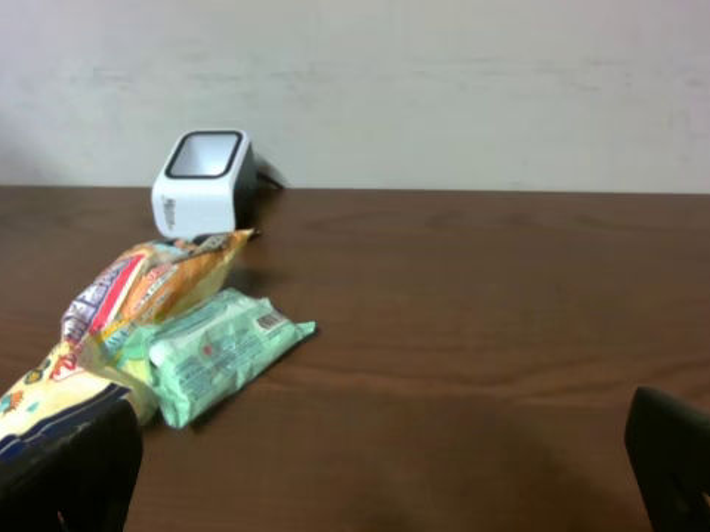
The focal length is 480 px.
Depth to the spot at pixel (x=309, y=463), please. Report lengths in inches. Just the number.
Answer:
10.9
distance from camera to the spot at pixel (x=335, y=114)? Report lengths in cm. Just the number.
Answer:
57.4
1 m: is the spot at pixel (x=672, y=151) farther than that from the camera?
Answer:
No.
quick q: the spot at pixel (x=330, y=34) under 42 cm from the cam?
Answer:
No.
